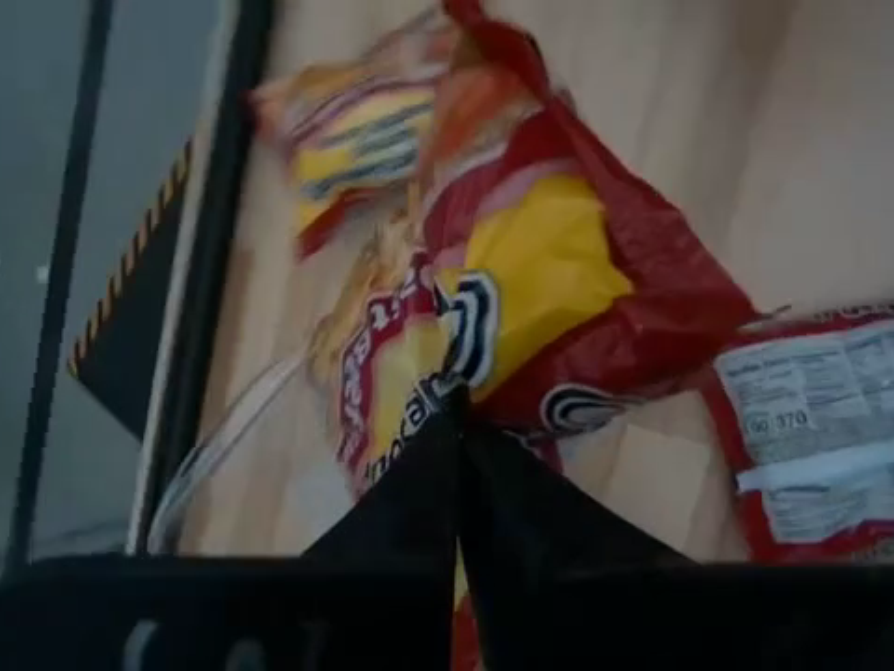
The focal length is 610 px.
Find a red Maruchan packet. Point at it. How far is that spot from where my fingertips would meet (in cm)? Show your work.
Where the fingertips would meet: at (464, 447), depth ≈ 11.0 cm
Red Maruchan packet: at (853, 392), depth ≈ 25.2 cm
Forward = object depth − fingertip depth = 25.2 − 11.0 = 14.2 cm
Right of the fingertips ≈ 17.8 cm
Down from the fingertips ≈ 0.2 cm
Distance = √(forward² + right² + down²) = √(14.2² + 17.8² + 0.2²) = 22.8 cm
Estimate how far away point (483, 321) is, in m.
0.103
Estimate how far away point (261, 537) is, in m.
0.382
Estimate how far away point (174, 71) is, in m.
1.310
